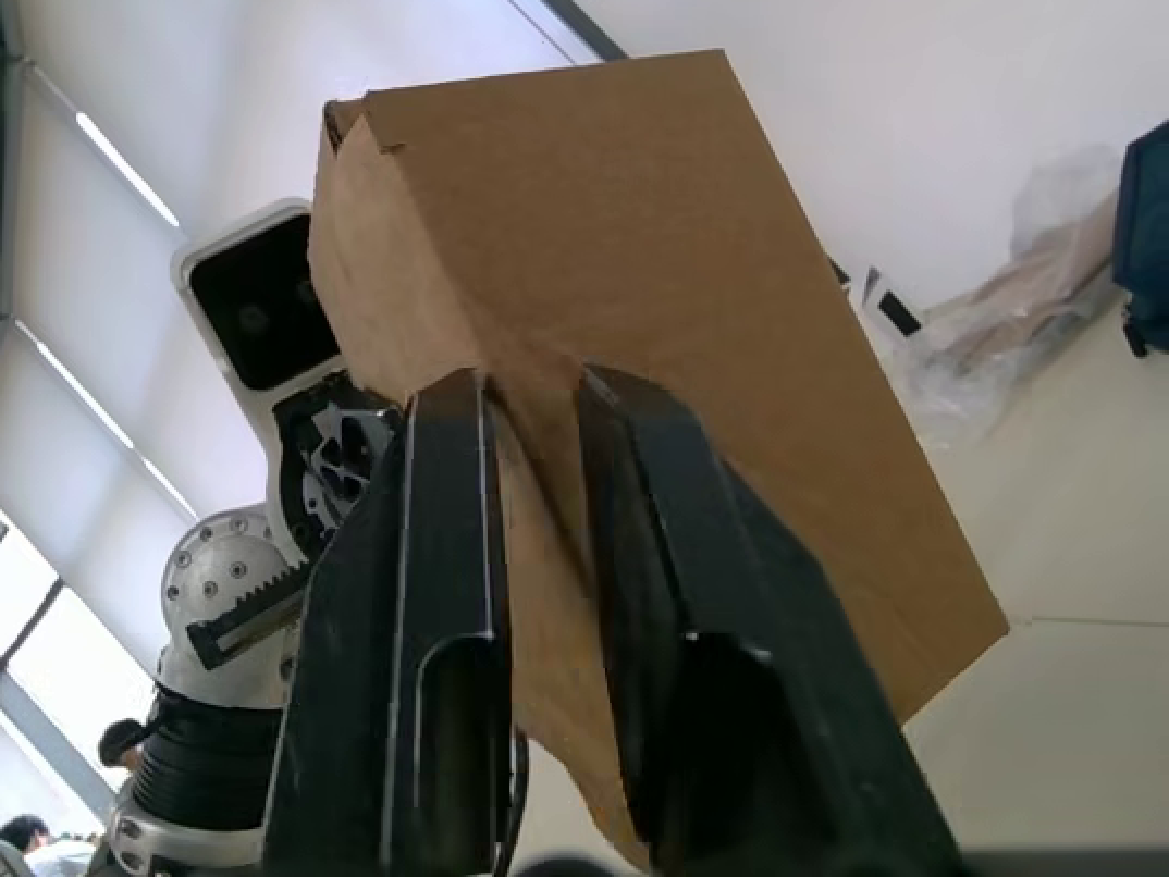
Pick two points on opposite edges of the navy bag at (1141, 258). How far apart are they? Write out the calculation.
Physical span ≈ 12.6 cm
Opposite edges: (1141, 138), (1141, 355)
Apparent span = 355 − 138 = 217 px
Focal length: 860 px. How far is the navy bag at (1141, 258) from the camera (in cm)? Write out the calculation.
Distance from the camera = focal length × physical span / apparent span = 860 × 12.6 / 217 = 49.9 cm
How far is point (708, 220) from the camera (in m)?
0.124
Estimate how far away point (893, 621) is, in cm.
11.2
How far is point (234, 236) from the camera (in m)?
0.229
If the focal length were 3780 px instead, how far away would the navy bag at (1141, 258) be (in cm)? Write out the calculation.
Distance from the camera = focal length × physical span / apparent span = 3780 × 12.6 / 217 = 219.5 cm
